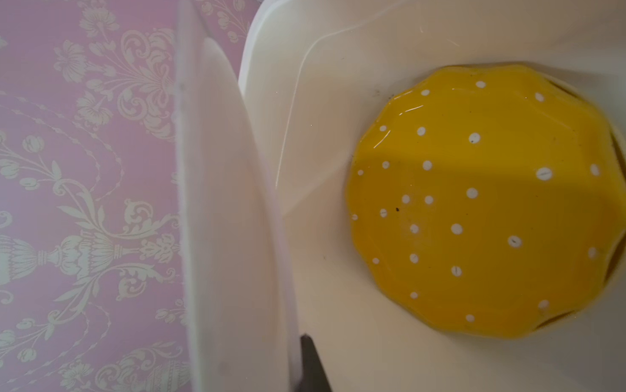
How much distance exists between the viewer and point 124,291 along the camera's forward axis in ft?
1.611

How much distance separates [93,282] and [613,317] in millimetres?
624

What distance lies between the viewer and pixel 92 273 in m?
0.451

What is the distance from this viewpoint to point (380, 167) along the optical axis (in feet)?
0.970

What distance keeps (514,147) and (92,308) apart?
622mm

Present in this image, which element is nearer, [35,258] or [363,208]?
[363,208]

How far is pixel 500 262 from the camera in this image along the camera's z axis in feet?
0.746

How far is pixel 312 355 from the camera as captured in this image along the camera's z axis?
84mm

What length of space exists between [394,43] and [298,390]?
0.214 m

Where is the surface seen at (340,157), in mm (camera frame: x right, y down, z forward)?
(27, -38, 303)

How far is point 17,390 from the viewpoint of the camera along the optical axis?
1.383ft

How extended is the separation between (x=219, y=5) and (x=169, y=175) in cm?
29.5

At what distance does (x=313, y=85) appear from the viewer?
255 mm

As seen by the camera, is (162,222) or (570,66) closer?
(570,66)

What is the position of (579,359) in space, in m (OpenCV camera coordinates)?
(0.178, 0.103, 0.218)

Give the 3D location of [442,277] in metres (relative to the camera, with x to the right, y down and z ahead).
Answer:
(0.106, 0.063, 0.255)

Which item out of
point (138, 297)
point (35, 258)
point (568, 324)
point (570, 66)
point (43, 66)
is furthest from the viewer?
point (138, 297)

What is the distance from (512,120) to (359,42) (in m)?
0.121

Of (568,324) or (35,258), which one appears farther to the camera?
(35,258)

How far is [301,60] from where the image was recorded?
0.236 metres

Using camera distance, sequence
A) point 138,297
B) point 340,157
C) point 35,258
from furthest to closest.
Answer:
point 138,297
point 35,258
point 340,157

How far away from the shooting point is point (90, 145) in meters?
0.406

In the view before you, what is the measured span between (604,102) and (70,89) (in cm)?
56.9
